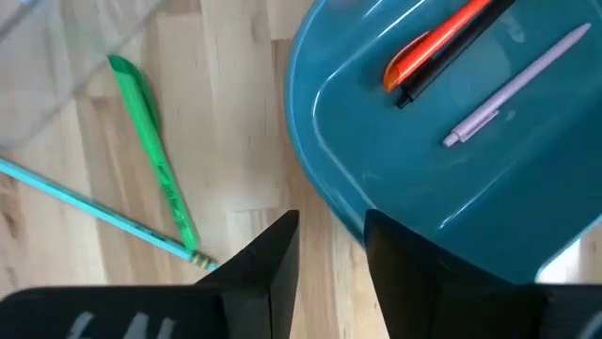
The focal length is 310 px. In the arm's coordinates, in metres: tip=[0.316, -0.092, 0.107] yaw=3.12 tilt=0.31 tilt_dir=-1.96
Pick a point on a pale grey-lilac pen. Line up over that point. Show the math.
Pale grey-lilac pen: pixel (513, 89)
Where the gripper would land: (302, 183)
Offset right in the picture ~ 0.163 m
Offset up in the picture ~ 0.072 m
Picture right, in the arm's axes = (cos(yaw), sin(yaw)) = (cos(3.12), sin(3.12)) = (-1.000, 0.022)
Picture up, in the arm's axes = (-sin(yaw), cos(yaw)) = (-0.022, -1.000)
Move = offset right * picture right + offset up * picture up = 0.163 * (-1.000, 0.022) + 0.072 * (-0.022, -1.000) = (-0.165, -0.068) m
Target = tip + move = (0.316, -0.092) + (-0.165, -0.068) = (0.151, -0.160) m
Distance to move = sqrt((-0.165)**2 + (-0.068)**2) = 0.178 m
Lined up before moving (within 0.02 m)? 0.178 >= 0.02, so no
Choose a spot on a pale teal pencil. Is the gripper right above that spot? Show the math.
Pale teal pencil: pixel (94, 212)
Where the gripper would land: (302, 183)
Offset right in the picture ~ -0.144 m
Offset up in the picture ~ -0.018 m
Picture right, in the arm's axes = (cos(yaw), sin(yaw)) = (cos(3.12), sin(3.12)) = (-1.000, 0.022)
Picture up, in the arm's axes = (-sin(yaw), cos(yaw)) = (-0.022, -1.000)
Move = offset right * picture right + offset up * picture up = -0.144 * (-1.000, 0.022) + (-0.018) * (-0.022, -1.000) = (0.144, 0.015) m
Target = tip + move = (0.316, -0.092) + (0.144, 0.015) = (0.460, -0.077) m
Distance to move = sqrt(0.144**2 + 0.015**2) = 0.145 m
Lined up (within 0.02 m)? 0.145 >= 0.02, so no
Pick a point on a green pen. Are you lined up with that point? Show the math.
Green pen: pixel (157, 158)
Where the gripper would land: (302, 183)
Offset right in the picture ~ -0.099 m
Offset up in the picture ~ 0.019 m
Picture right, in the arm's axes = (cos(yaw), sin(yaw)) = (cos(3.12), sin(3.12)) = (-1.000, 0.022)
Picture up, in the arm's axes = (-sin(yaw), cos(yaw)) = (-0.022, -1.000)
Move = offset right * picture right + offset up * picture up = -0.099 * (-1.000, 0.022) + 0.019 * (-0.022, -1.000) = (0.099, -0.021) m
Target = tip + move = (0.316, -0.092) + (0.099, -0.021) = (0.415, -0.113) m
Distance to move = sqrt(0.099**2 + (-0.021)**2) = 0.101 m
Lined up (within 0.02 m)? 0.101 >= 0.02, so no
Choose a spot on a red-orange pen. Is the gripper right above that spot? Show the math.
Red-orange pen: pixel (437, 42)
Where the gripper would land: (302, 183)
Offset right in the picture ~ 0.093 m
Offset up in the picture ~ 0.099 m
Picture right, in the arm's axes = (cos(yaw), sin(yaw)) = (cos(3.12), sin(3.12)) = (-1.000, 0.022)
Picture up, in the arm's axes = (-sin(yaw), cos(yaw)) = (-0.022, -1.000)
Move = offset right * picture right + offset up * picture up = 0.093 * (-1.000, 0.022) + 0.099 * (-0.022, -1.000) = (-0.095, -0.097) m
Target = tip + move = (0.316, -0.092) + (-0.095, -0.097) = (0.221, -0.189) m
Distance to move = sqrt((-0.095)**2 + (-0.097)**2) = 0.136 m
Lined up (within 0.02 m)? 0.136 >= 0.02, so no
